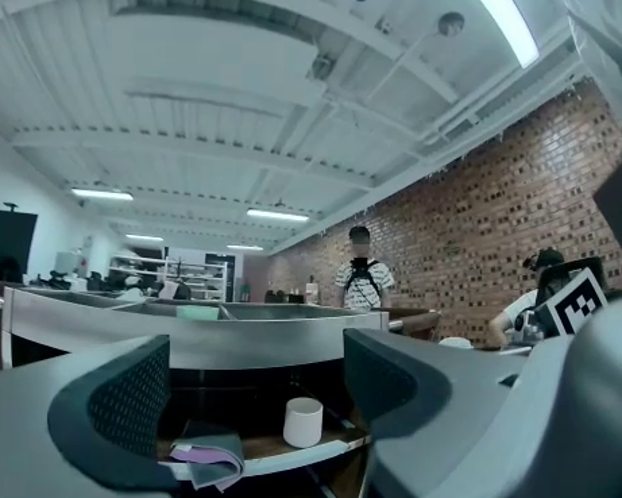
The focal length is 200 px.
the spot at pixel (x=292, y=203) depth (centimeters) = 432.6
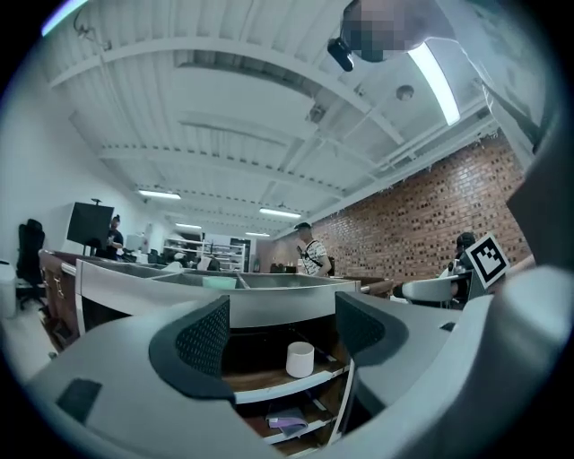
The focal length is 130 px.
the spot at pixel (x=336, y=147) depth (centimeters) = 173.4
